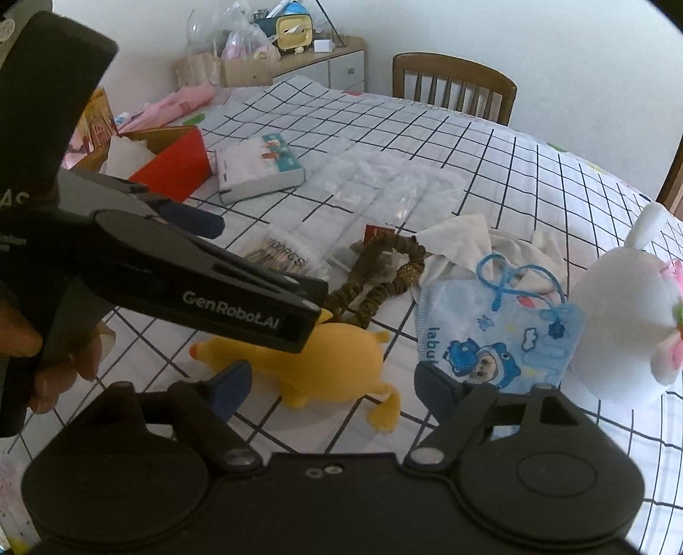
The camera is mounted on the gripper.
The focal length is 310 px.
**Question:** I want to know how far the red open-topped cardboard box at (177, 165) is from the camera. [inches] Tell me briefly.
**Answer:** About 11 inches.

**Question:** The drawstring at (504, 337) to the red open-topped cardboard box at (177, 165), how far (inches)? Tell me briefly.
**Answer:** Best guess: 13 inches.

**Question:** Give me the range from the camera to the drawstring at (504, 337). [inches] Tell me briefly.
**Answer:** It's about 7 inches away.

**Question:** Give me the depth of the point at (263, 218). [inches] Tell me briefly.
**Answer:** About 11 inches.

**Question:** Which one is closer to the lens, the yellow rubbery duck-shaped squeeze toy at (337, 363) or the point at (296, 45), in this image? Tell me briefly.
**Answer:** The yellow rubbery duck-shaped squeeze toy at (337, 363) is nearer.

**Question:** Roughly how far is the yellow rubbery duck-shaped squeeze toy at (337, 363) from the point at (296, 45) in the actual scene (inches)? Tell me briefly.
**Answer:** 42 inches

**Question:** i need the depth for the point at (255, 419)
[inches] Tell me briefly.
**Answer:** 6 inches from the camera.

**Question:** Say the depth of the point at (523, 376). [inches] Tell me briefly.
**Answer:** 6 inches or so.

